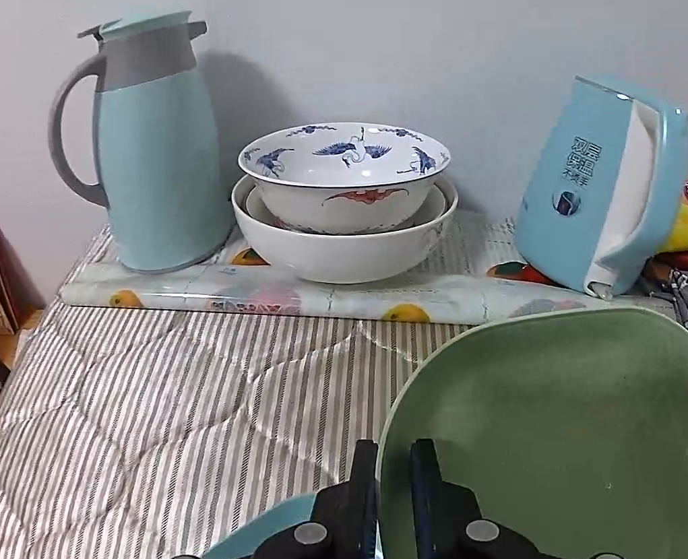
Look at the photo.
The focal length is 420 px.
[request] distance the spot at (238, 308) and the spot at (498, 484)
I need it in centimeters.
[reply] 25.5cm
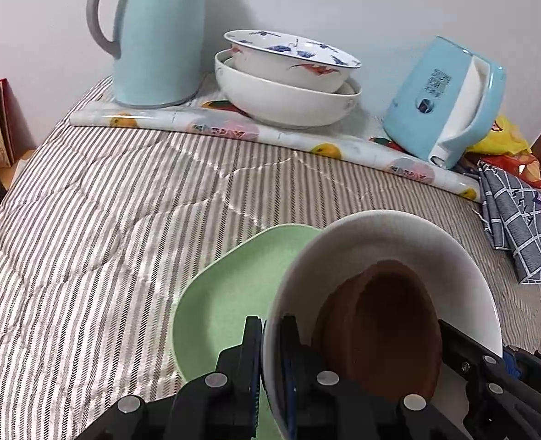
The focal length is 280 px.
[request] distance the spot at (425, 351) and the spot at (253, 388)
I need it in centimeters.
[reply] 9.1cm
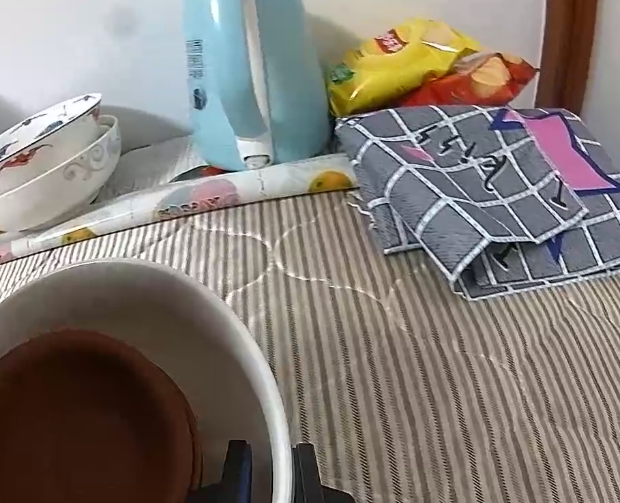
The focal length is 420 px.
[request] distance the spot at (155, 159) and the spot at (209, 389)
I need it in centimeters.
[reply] 42.9cm
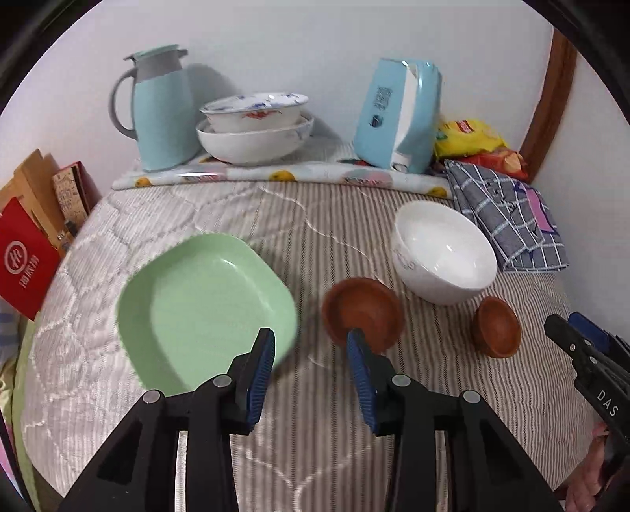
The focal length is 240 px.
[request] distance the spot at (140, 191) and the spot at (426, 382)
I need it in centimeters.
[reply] 49.2cm
